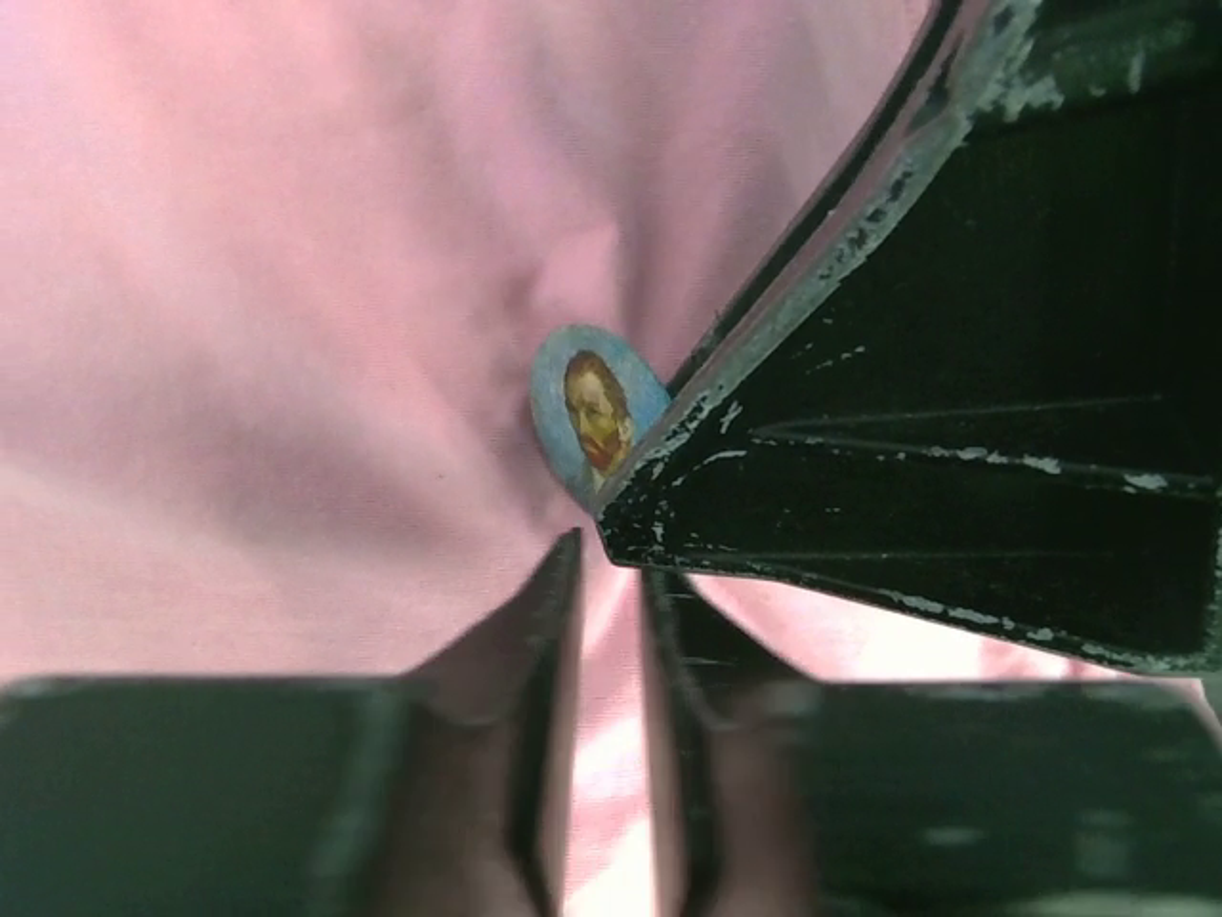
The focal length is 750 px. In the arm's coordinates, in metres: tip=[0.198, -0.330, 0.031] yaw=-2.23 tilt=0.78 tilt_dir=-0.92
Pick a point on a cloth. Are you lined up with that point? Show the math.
Cloth: pixel (302, 228)
Going straight down, the gripper lands at: (592, 534)
Error right in the picture ≈ -0.056 m
Error up in the picture ≈ 0.064 m
Picture right, in the arm's axes = (cos(yaw), sin(yaw)) = (cos(-2.23), sin(-2.23)) = (-0.612, -0.790)
Picture up, in the arm's axes = (-sin(yaw), cos(yaw)) = (0.790, -0.612)
Move = error right · picture right + error up · picture up = -0.056 · (-0.612, -0.790) + 0.064 · (0.790, -0.612) = (0.085, 0.005) m
Goal = tip + move = (0.198, -0.330) + (0.085, 0.005) = (0.283, -0.325) m
Length of the move = √(0.085² + 0.005²) = 0.085 m
Lined up (within 0.02 m)? 0.085 ≥ 0.02, so no
